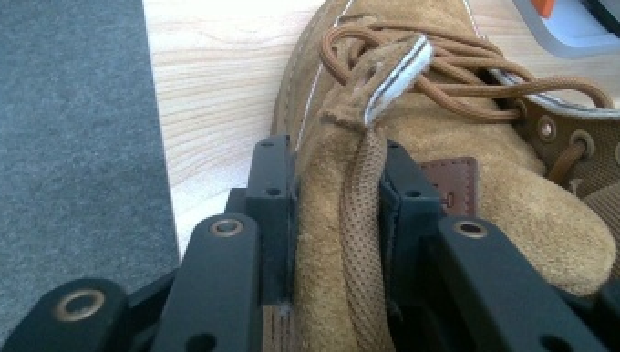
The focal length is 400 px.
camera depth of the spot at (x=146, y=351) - 6.4 centimetres.
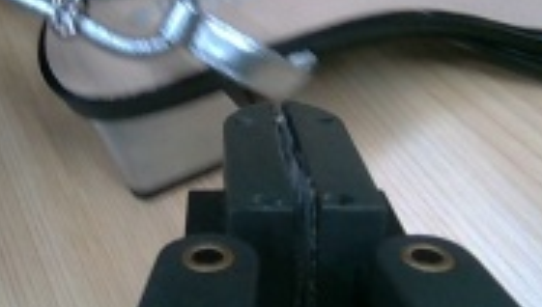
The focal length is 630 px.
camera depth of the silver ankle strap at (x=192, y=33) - 14.3 centimetres.
